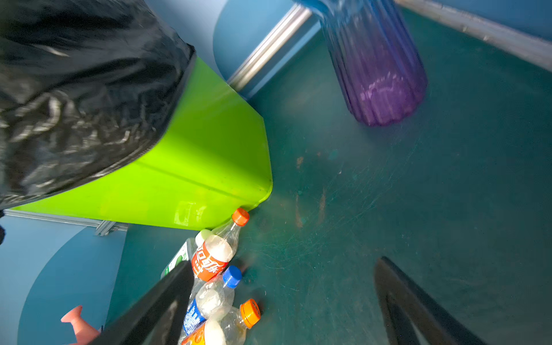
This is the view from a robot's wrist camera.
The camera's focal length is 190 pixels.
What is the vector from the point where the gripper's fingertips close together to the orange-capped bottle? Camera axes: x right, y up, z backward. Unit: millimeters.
(-57, -181, -196)
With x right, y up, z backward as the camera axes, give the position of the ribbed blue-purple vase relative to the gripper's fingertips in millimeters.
(114, 139, -127)
